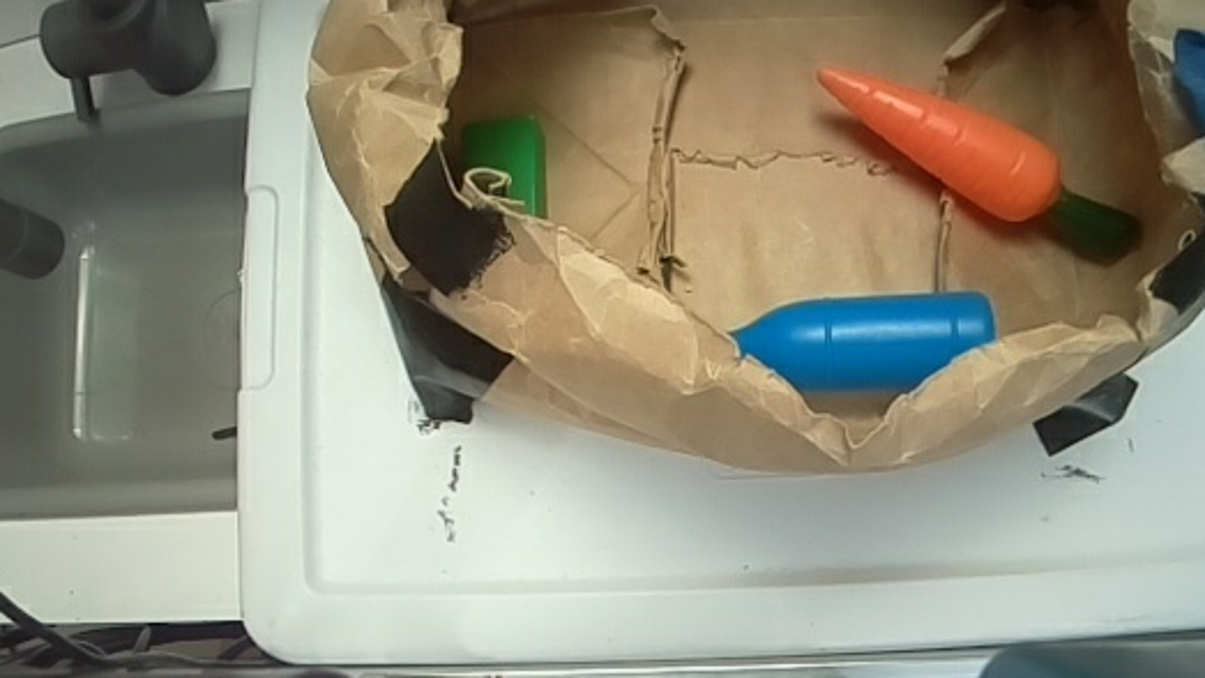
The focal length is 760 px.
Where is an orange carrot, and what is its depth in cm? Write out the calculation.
Pixel: (994, 162)
Edges: (834, 69), (1055, 202)
Span in pixels = sqrt((1055 - 834)^2 + (202 - 69)^2) = 258 px
Physical span: about 9.2 cm
Depth = focal length * physical span / span in pixels = 760 * 9.2 / 258 = 27.1 cm
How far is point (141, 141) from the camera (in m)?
0.341
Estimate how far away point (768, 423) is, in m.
0.165
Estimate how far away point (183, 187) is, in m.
0.368
